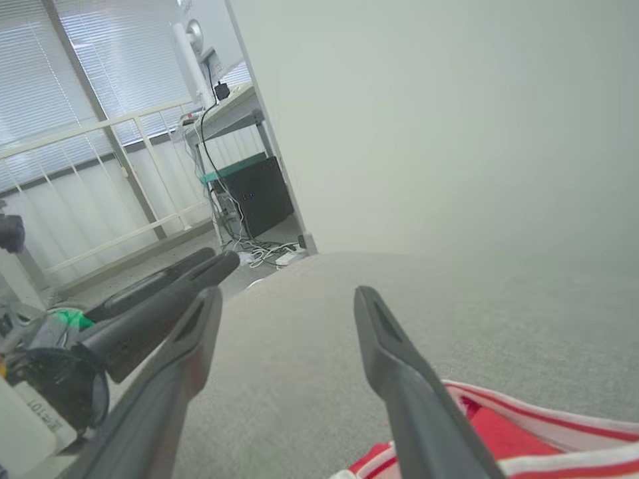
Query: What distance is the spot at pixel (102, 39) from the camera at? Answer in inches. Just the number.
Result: 85.0
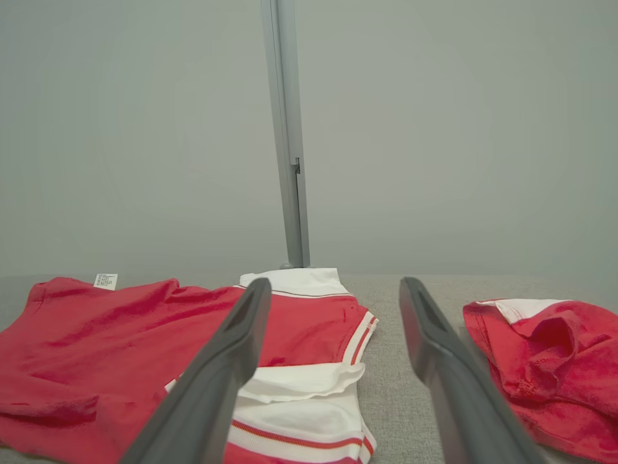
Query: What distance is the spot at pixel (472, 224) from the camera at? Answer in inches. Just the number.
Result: 27.0
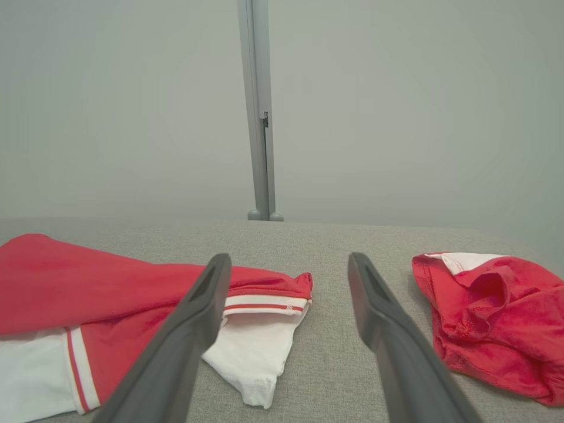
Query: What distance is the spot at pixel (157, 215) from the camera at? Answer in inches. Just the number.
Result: 34.9
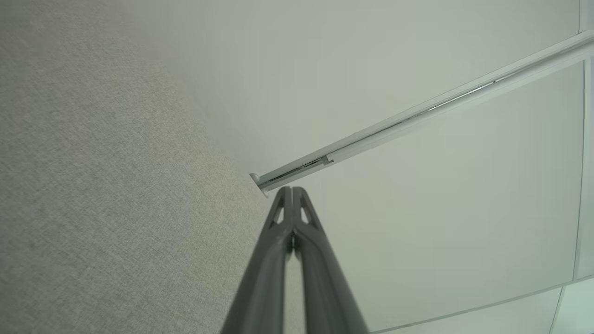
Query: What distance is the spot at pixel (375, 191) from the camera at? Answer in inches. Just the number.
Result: 31.6
